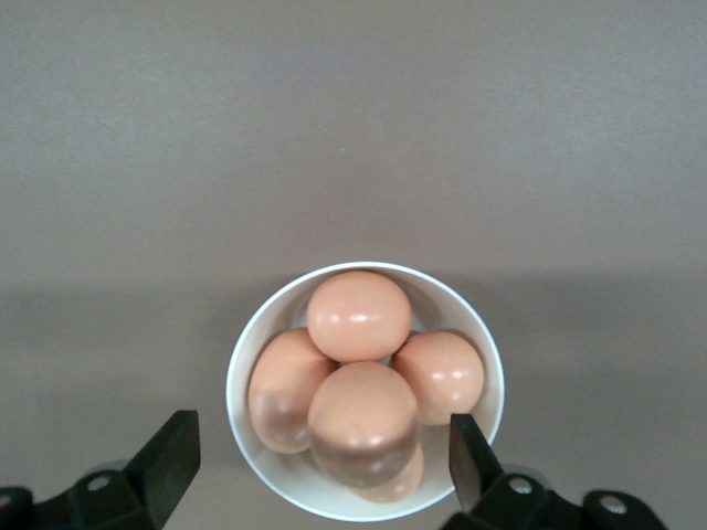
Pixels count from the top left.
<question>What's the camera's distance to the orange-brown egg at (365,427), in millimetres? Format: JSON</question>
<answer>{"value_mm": 155}</answer>
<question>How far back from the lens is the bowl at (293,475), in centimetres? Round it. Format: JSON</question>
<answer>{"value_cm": 20}</answer>
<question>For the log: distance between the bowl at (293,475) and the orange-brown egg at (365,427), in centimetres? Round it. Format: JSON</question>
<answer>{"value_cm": 6}</answer>
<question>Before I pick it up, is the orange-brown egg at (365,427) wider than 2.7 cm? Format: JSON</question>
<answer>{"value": true}</answer>
